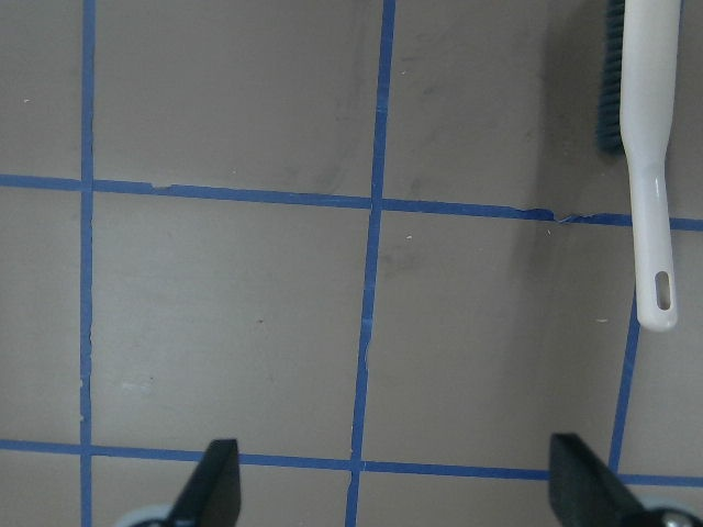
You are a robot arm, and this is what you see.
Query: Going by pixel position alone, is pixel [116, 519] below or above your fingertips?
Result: below
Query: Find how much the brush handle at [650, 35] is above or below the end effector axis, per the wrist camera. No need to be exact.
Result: up: 204 millimetres
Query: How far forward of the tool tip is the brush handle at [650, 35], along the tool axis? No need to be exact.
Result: 225 millimetres
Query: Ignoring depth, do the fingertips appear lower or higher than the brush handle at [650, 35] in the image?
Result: lower
